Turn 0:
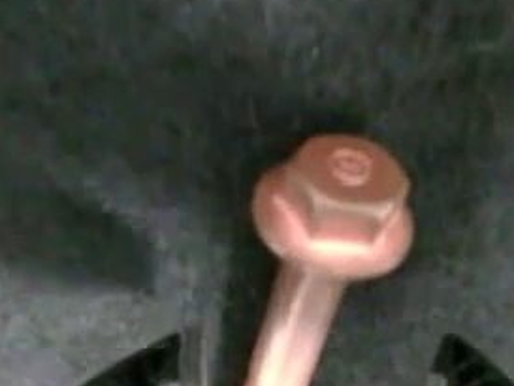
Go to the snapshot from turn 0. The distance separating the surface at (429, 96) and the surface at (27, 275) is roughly 2.6in.
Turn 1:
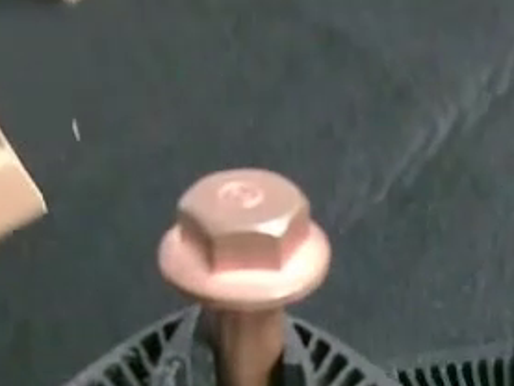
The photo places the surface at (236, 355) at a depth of 4.7in.
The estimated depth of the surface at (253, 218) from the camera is 4.3in.
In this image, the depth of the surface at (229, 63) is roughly 14.9in.
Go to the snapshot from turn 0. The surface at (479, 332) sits 5.1in from the camera.
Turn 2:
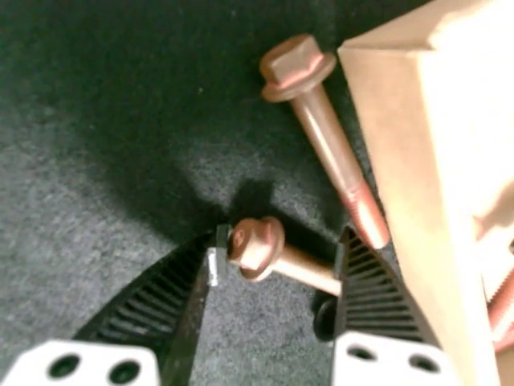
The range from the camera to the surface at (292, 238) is 4.6in.
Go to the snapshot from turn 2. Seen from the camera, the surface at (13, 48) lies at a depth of 3.3in.
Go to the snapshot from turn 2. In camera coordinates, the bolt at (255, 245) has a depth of 4.0in.
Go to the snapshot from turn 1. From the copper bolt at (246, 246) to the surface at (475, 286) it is 9.1in.
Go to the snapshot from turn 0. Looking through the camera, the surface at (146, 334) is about 5.3in away.
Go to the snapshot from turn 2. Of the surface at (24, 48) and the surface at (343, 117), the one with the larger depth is the surface at (343, 117).
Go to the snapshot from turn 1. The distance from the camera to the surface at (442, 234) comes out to 13.1in.
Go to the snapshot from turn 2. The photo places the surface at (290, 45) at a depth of 3.5in.
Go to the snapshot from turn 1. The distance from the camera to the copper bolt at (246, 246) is 4.3in.
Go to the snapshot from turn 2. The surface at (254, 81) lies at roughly 3.8in from the camera.
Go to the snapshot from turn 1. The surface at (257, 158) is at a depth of 14.0in.
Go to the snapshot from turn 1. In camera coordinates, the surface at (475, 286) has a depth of 12.6in.
